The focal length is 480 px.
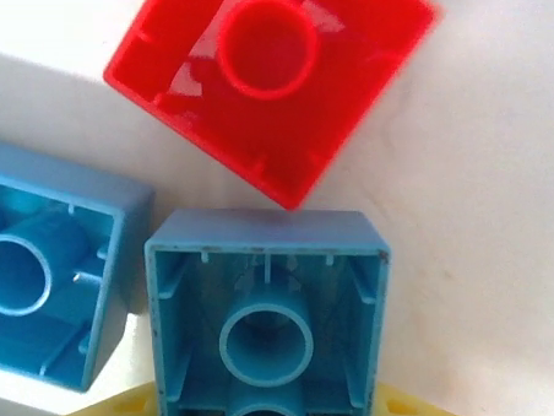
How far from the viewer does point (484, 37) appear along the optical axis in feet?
0.282

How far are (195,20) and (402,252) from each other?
5.6 cm

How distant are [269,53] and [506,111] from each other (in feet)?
0.151

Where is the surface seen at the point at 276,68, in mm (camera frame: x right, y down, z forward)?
(0, -20, 71)

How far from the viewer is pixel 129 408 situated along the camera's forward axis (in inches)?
3.06

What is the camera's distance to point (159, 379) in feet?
0.219

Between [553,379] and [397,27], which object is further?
[553,379]

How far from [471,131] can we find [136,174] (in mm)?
62

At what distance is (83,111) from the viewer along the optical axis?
88 mm

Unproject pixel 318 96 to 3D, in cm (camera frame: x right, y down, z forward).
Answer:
(0.6, -1.6, 7.1)

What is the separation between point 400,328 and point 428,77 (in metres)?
0.048

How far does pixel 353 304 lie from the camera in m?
0.075

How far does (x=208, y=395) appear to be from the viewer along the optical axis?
75 millimetres

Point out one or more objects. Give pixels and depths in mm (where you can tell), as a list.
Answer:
- upturned red lego (273,60): 71 mm
- upturned light blue lego (266,312)

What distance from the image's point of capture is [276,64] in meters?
0.071

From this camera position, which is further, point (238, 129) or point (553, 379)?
point (553, 379)

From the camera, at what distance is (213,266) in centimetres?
8.5
